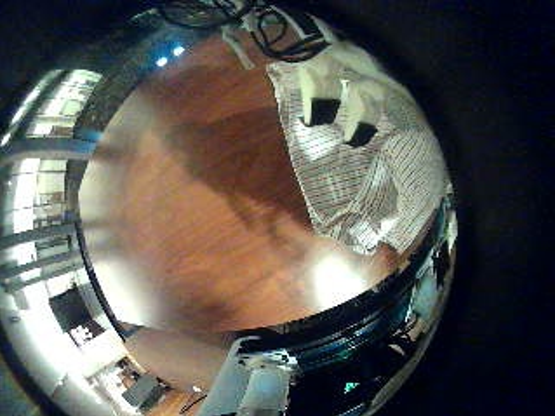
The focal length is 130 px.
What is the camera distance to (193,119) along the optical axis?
14.2 centimetres

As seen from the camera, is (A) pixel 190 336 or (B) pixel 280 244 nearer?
(B) pixel 280 244

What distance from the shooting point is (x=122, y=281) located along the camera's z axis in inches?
4.74

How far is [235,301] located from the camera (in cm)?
13.3

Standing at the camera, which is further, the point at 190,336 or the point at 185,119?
the point at 190,336

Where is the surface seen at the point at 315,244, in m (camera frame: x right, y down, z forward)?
(0.042, 0.037, 0.140)

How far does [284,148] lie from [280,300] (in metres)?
0.171

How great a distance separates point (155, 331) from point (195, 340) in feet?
1.743

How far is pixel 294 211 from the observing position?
140mm

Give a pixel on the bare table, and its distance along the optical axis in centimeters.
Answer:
(190, 192), 13.7 centimeters

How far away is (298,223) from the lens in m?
0.140

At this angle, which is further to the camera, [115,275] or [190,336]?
[190,336]

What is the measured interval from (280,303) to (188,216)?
160mm

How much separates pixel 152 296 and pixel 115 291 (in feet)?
0.719

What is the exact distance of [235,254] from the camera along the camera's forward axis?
5.36 inches

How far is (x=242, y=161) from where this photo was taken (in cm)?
14.1

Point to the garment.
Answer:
(373, 166)

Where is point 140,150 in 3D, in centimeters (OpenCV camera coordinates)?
(-22.2, -12.1, 13.7)

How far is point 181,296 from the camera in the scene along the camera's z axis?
12.9 cm
